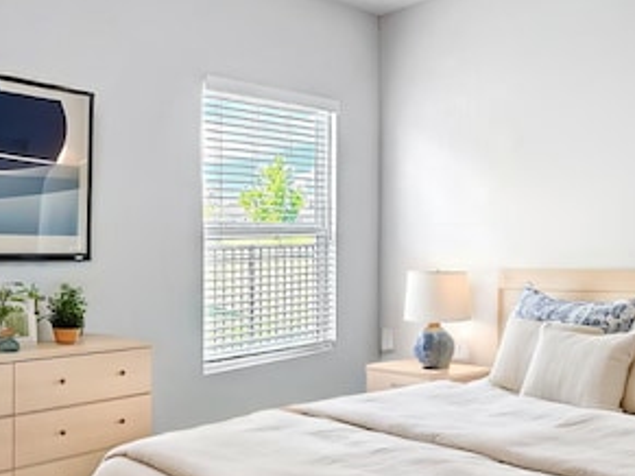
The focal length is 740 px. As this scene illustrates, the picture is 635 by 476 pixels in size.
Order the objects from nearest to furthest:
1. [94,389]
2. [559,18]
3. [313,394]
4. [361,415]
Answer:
[361,415] → [94,389] → [559,18] → [313,394]

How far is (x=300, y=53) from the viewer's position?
4400 millimetres

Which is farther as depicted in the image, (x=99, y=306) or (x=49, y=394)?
(x=99, y=306)

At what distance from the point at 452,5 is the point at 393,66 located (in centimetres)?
58

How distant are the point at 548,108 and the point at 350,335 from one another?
1872mm

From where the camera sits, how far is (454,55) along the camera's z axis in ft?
14.2

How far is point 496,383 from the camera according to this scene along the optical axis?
128 inches

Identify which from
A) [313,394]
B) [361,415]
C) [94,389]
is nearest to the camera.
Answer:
[361,415]

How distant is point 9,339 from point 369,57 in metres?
2.83

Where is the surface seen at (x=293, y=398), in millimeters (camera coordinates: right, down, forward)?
(-129, 944, 4392)

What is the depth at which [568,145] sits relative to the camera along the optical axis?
3.73 meters

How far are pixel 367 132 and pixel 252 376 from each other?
172cm

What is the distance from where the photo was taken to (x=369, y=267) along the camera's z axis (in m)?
4.78

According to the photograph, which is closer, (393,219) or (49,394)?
(49,394)

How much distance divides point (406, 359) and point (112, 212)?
1.99 meters

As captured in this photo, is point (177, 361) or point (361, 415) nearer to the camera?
point (361, 415)

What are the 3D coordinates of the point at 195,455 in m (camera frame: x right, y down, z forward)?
(-0.35, 0.64, 2.23)

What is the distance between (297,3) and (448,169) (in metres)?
1.34

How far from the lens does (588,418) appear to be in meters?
2.45

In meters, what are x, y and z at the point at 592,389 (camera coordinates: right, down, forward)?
(1.07, 0.59, 2.78)

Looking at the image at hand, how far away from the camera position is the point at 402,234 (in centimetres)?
468

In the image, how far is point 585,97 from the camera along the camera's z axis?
144 inches

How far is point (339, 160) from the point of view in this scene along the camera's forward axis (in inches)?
181
